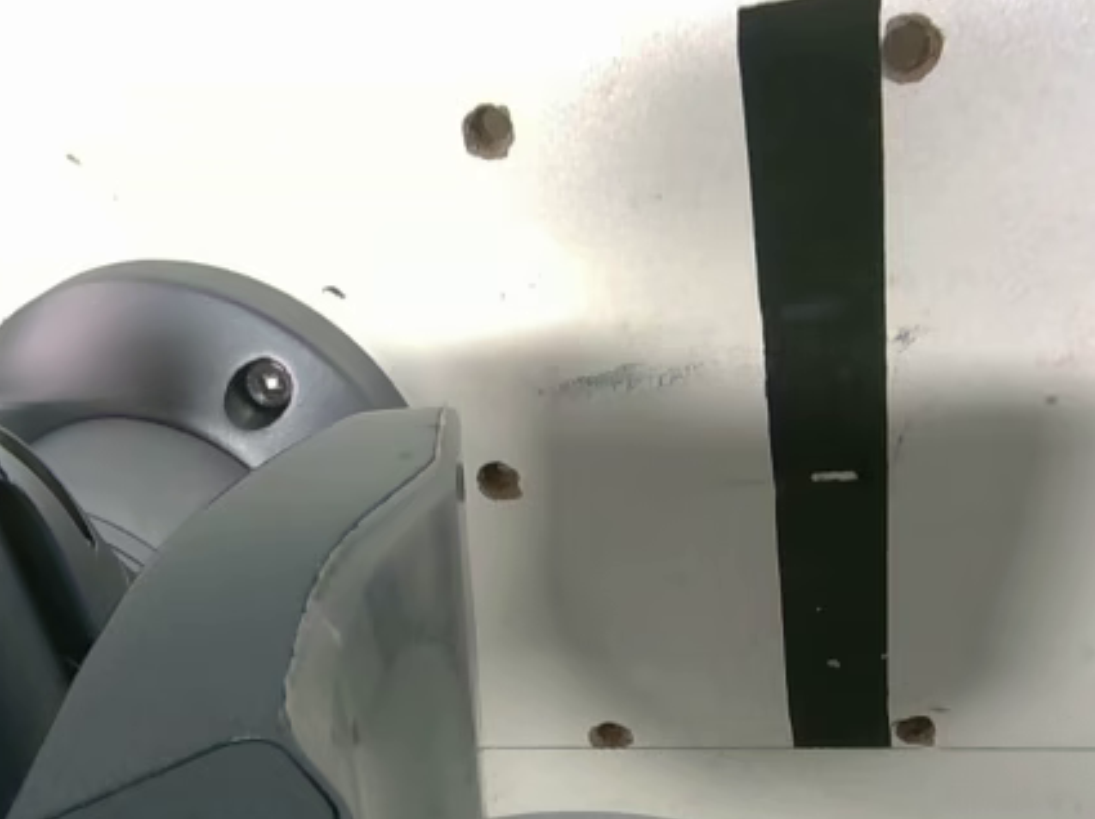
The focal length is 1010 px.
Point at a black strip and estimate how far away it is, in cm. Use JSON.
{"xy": [807, 52], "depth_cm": 14.9}
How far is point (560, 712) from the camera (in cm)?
22.9
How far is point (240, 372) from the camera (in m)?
0.182
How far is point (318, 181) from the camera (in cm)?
17.5
